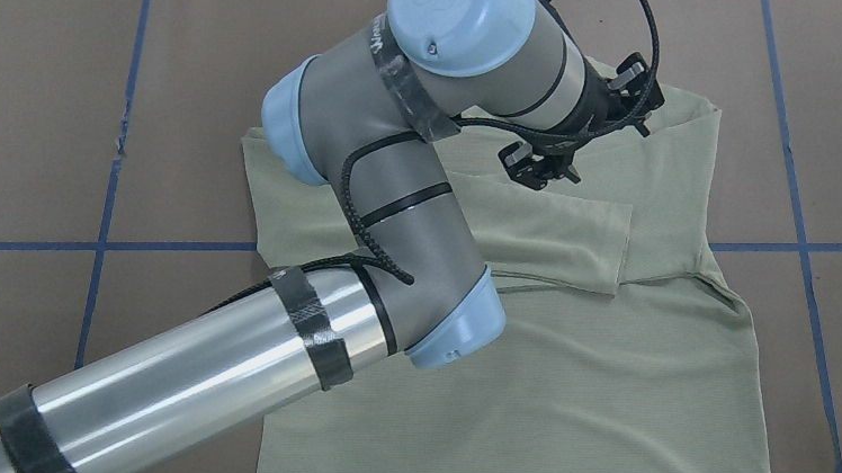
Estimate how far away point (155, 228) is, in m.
0.900
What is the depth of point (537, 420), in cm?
82.5
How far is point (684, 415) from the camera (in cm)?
82.9
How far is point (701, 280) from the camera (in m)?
0.878
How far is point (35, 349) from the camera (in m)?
0.853
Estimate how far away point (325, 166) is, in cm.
52.1
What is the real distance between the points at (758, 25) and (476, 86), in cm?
69.8
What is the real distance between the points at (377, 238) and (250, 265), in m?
0.426
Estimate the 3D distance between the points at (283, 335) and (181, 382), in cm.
6.5
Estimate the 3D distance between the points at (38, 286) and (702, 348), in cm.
73.6
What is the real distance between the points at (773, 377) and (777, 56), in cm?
42.8
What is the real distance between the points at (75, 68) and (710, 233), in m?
0.801
